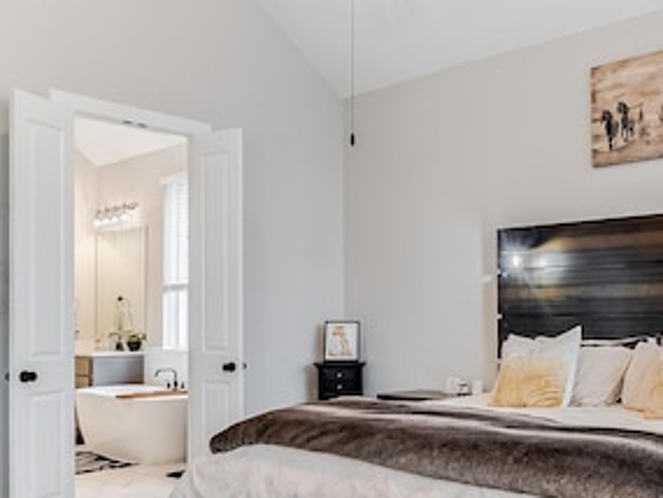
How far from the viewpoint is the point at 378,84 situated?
5.94 m

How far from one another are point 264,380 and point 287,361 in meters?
0.25

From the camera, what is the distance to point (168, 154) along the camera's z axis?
8.01 metres

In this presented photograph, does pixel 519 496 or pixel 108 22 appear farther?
pixel 108 22

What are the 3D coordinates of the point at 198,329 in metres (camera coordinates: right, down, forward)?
(-0.84, 0.53, 5.28)

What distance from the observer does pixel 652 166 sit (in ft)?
13.9

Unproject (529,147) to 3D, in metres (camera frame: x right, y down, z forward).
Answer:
(1.28, -0.65, 4.90)

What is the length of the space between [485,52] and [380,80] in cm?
97

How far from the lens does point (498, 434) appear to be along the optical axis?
2.55 meters

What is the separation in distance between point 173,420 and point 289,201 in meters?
2.00

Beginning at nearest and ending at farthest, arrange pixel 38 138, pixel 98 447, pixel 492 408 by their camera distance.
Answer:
1. pixel 492 408
2. pixel 38 138
3. pixel 98 447

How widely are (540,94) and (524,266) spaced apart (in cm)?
111

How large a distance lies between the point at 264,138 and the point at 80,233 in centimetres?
418

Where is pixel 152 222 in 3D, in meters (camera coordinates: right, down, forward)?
(-1.75, -0.26, 8.21)

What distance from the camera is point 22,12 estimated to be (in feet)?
15.1

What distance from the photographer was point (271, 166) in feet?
18.9

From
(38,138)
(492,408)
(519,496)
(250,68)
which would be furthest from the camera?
(250,68)

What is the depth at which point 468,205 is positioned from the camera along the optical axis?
17.2 feet

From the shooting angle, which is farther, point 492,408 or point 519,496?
point 492,408

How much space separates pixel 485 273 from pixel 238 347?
166 cm

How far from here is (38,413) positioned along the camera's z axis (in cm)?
440

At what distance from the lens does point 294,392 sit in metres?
5.81

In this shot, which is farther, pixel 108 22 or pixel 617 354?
pixel 108 22
